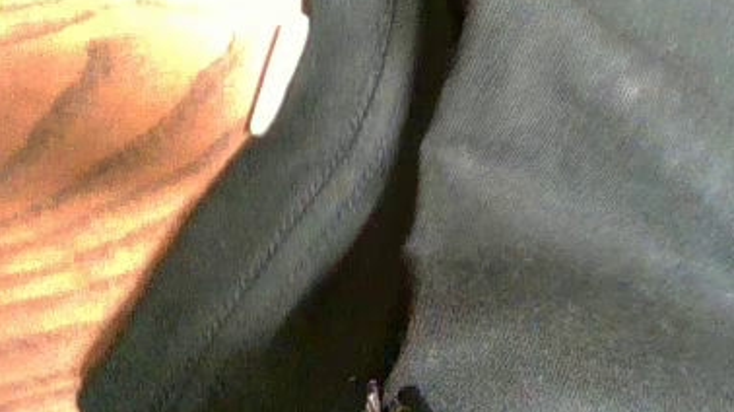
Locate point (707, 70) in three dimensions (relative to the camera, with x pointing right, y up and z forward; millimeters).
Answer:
(87, 35, 157)

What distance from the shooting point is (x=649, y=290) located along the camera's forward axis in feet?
0.523

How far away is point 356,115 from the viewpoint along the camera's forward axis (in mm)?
144

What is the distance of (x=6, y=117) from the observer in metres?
0.132

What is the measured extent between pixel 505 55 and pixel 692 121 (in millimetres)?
51

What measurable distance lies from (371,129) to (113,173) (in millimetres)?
57

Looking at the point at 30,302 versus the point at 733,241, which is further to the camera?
the point at 733,241

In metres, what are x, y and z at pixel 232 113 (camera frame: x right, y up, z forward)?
(-0.029, 0.020, 0.138)

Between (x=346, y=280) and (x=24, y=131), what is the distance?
76mm

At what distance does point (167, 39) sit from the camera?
0.439ft

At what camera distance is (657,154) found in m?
0.151

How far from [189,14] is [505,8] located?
70mm

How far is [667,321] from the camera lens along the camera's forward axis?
0.527 ft

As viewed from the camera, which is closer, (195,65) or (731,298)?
(195,65)

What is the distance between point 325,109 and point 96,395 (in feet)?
0.270

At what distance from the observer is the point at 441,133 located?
0.147 m

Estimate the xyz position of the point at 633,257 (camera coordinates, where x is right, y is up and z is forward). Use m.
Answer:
(0.068, -0.013, 0.157)

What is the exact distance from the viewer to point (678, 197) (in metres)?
0.155

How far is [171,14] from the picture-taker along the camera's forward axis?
0.133 meters

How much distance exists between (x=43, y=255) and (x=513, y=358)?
0.361 ft

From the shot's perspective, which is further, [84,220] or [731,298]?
[731,298]
